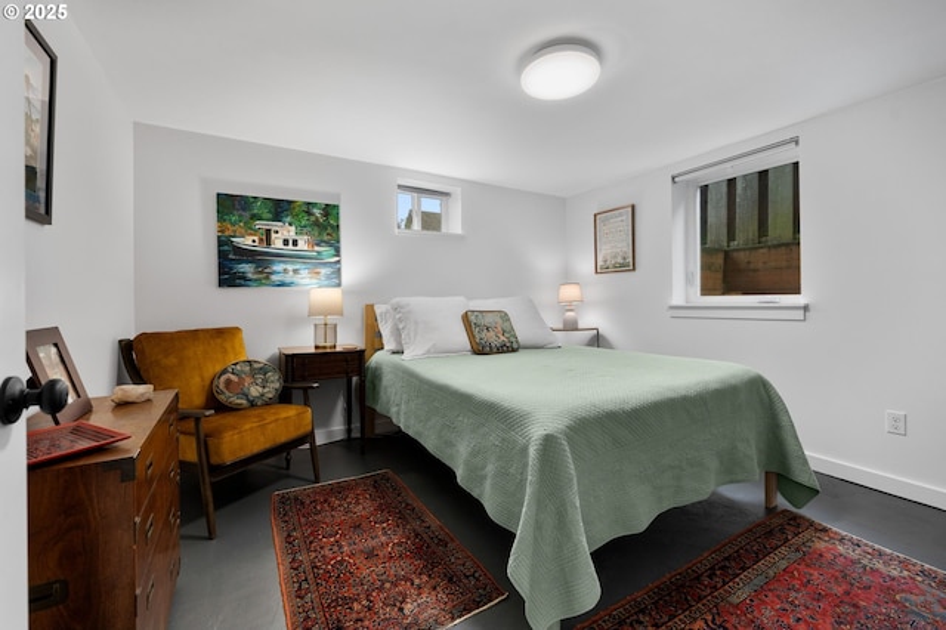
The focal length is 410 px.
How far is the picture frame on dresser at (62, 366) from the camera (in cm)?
131.4
